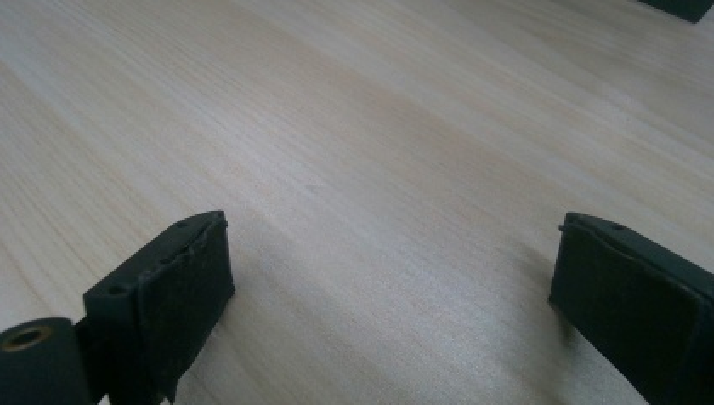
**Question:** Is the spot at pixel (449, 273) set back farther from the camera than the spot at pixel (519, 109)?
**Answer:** no

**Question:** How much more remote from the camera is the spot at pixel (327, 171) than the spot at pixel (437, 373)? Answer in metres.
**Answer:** 0.028 m

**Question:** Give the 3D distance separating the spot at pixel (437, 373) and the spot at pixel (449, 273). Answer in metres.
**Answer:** 0.027 m

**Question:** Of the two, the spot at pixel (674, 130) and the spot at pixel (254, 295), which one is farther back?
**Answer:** the spot at pixel (674, 130)

